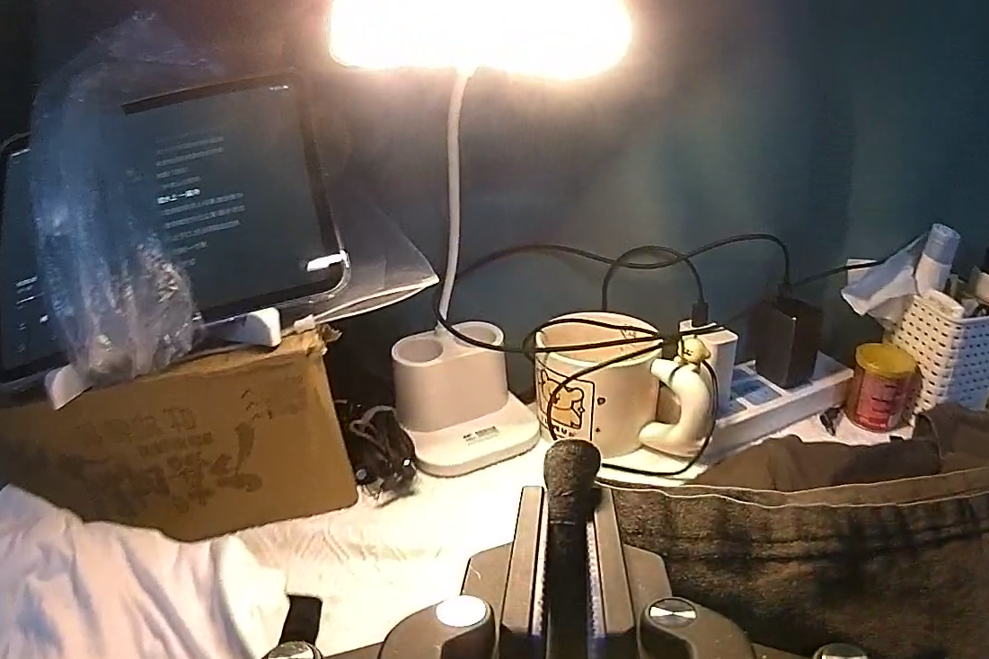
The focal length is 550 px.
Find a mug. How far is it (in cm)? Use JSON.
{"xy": [597, 382], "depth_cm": 38.9}
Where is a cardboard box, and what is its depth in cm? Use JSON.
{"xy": [168, 436], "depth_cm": 26.4}
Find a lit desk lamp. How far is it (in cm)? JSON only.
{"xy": [473, 14], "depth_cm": 22.1}
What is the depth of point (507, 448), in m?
0.41
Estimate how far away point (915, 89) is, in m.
0.34
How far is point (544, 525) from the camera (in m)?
0.11
